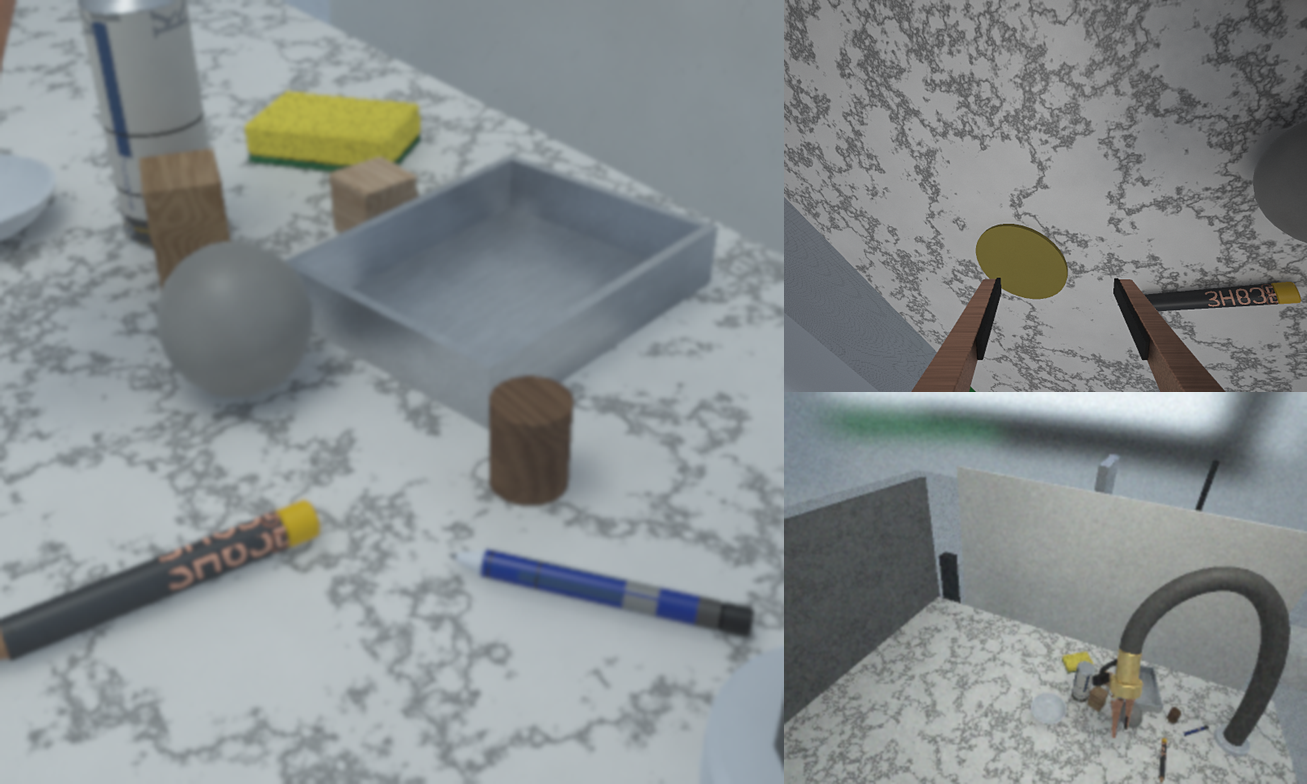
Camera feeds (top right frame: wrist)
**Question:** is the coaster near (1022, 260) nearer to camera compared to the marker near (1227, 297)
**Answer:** no

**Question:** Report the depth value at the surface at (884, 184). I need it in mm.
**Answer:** 275 millimetres

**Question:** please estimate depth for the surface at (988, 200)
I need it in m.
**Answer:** 0.246 metres

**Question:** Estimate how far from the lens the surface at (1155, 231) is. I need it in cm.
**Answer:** 21.1 centimetres

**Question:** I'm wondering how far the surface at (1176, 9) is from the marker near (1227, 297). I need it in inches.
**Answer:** 8.0 inches

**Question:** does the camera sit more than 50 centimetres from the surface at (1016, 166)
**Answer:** no

